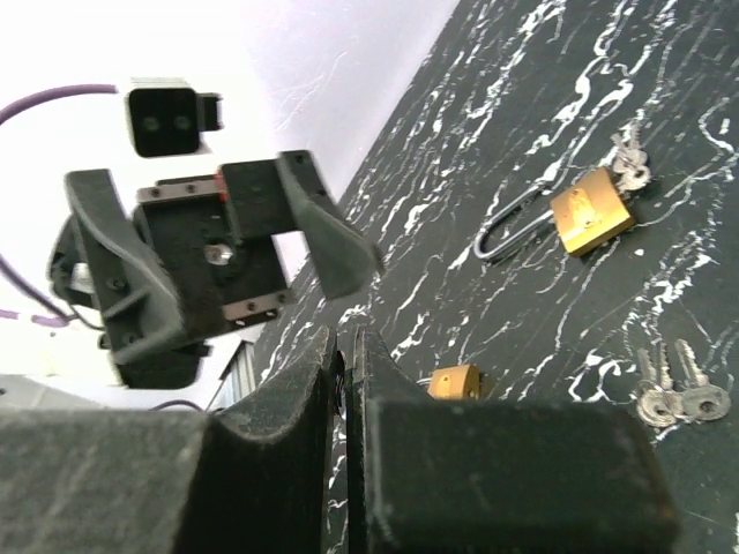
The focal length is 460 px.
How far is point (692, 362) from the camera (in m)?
0.23
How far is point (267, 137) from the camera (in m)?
0.73
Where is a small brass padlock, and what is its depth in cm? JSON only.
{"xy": [591, 214], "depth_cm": 30.5}
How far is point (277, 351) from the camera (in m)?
0.71
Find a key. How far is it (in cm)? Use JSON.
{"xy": [652, 403], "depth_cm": 23.6}
